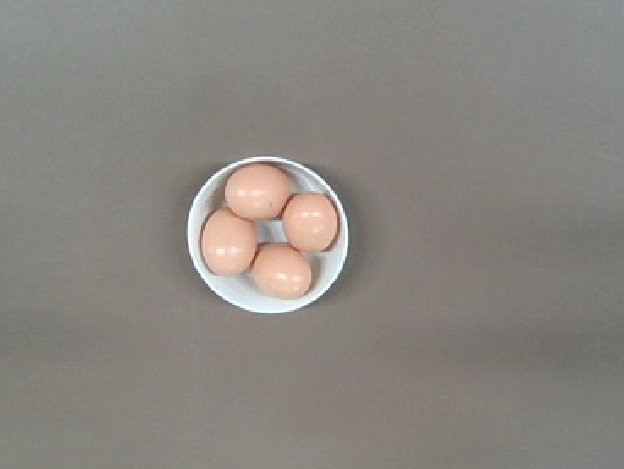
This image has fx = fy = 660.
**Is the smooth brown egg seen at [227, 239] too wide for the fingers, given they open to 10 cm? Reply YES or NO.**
NO

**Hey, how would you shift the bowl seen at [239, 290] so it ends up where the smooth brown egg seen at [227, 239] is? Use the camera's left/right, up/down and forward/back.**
left 0.6 cm / up 3.8 cm / back 2.0 cm

